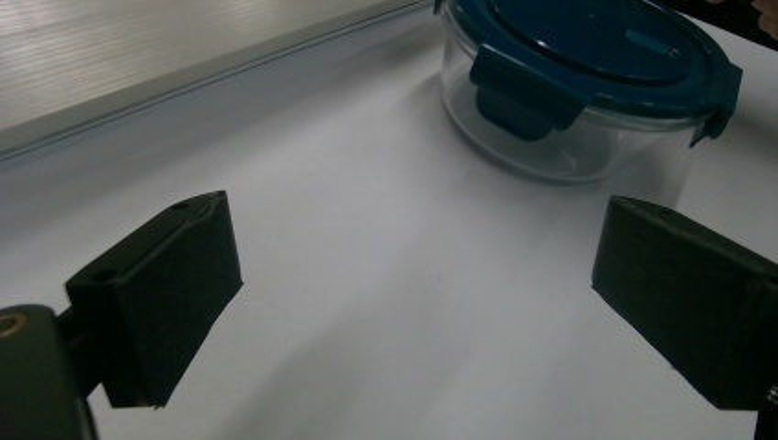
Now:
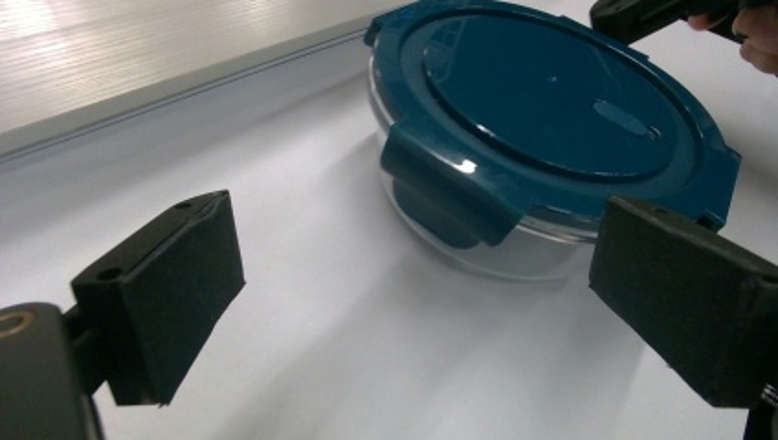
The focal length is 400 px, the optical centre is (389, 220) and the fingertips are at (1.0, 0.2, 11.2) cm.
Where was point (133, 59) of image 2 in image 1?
[104, 62]
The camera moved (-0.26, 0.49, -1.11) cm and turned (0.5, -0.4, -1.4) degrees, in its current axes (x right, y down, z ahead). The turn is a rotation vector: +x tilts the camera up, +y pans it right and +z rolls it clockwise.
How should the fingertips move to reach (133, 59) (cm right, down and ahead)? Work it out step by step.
Match in image 1: (104, 62)
Lens distortion: small
Corrected for the turn = (104, 62) rotated by (-0.5, 0.4, 1.4) degrees = (113, 60)
Parallax in x = 113 − 133 = -20 px
Pixels from centre = 113 − 389 = -276 px
Depth = (focal length × move right − pixels from centre × move ahead) ÷ parallax = (400 × (-0.26) − (-276) × (-1.11)) ÷ (-20) = (-104 − 306.36) ÷ (-20) = -410.36 ÷ (-20) = 20.5 cm
Right of the camera ≈ -13.3 cm
Down from the camera ≈ -8.4 cm
From the fingertips = (right, down, depth) − fingertips = (-13.3, -8.4, 20.5) − (1.0, 0.2, 11.2) = (-14.3, -8.6, 9.3) cm
If I closed now, would that point be between the fingertips? no
